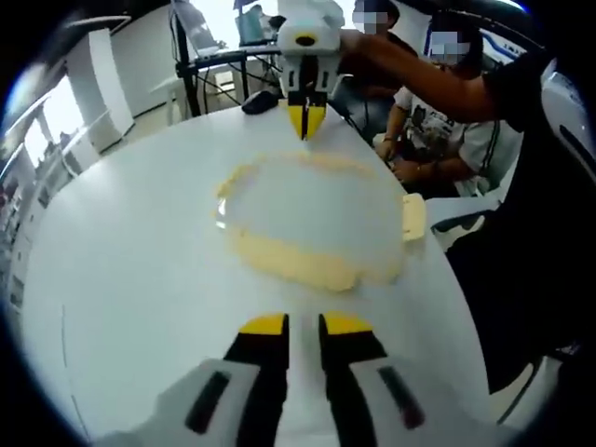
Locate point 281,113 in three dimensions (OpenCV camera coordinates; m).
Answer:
(-0.043, -0.234, 0.369)

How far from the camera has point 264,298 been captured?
15.8cm

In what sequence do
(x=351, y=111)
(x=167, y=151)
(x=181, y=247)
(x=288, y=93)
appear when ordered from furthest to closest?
(x=351, y=111), (x=167, y=151), (x=288, y=93), (x=181, y=247)

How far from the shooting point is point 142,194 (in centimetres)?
23.6

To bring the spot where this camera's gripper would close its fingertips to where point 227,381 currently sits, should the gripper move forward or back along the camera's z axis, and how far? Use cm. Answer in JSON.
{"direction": "back", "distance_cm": 7.7}

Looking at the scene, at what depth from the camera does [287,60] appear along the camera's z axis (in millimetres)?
203

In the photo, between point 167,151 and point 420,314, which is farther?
point 167,151

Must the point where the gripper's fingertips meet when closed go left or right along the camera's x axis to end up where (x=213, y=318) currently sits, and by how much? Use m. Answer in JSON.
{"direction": "left", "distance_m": 0.075}

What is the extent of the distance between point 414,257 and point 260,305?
16.0 centimetres

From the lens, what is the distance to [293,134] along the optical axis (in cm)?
31.2

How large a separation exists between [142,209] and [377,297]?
32.2 centimetres

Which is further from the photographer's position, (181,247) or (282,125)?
(282,125)

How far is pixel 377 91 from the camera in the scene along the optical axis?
2.843 ft

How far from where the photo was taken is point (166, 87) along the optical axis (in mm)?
1198

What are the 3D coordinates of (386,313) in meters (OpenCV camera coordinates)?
(0.075, 0.080, 0.148)

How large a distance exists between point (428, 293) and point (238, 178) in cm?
26.2

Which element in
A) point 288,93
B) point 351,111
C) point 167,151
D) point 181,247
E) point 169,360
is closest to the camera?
point 169,360

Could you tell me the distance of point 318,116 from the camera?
0.740 feet

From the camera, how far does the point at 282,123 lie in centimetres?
33.8

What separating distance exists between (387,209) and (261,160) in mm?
183

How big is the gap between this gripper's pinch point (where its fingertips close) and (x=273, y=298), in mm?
43

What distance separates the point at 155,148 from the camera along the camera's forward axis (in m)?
0.319

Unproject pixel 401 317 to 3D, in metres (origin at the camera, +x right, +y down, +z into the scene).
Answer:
(0.090, 0.085, 0.145)

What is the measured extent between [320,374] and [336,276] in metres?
0.089

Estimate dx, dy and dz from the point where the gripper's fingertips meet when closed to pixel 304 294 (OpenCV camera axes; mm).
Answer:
(5, 11, 36)

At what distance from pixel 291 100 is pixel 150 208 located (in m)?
0.248

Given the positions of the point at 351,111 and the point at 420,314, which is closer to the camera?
the point at 420,314
